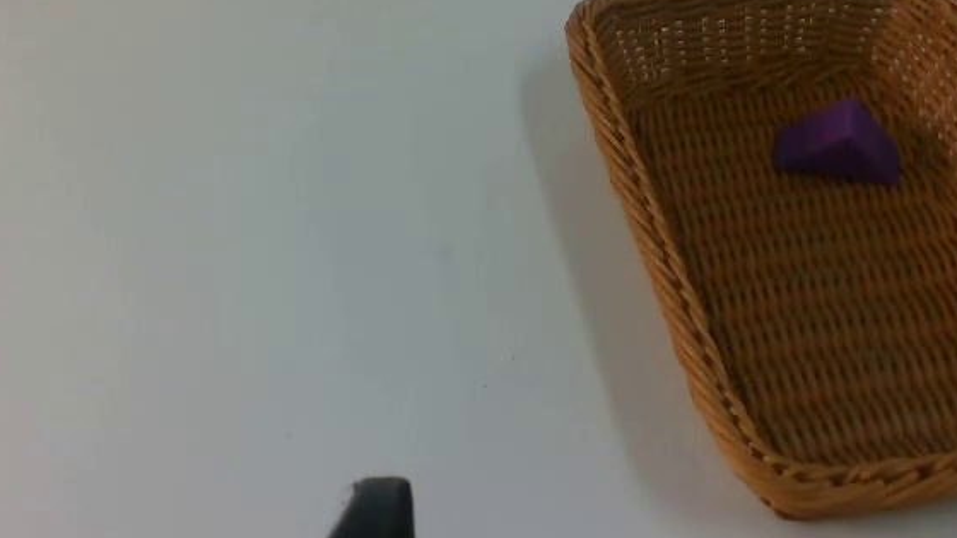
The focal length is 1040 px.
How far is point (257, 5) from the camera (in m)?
0.66
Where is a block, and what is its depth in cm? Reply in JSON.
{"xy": [834, 146], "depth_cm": 51.3}
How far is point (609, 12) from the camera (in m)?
0.54
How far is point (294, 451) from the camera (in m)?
0.45
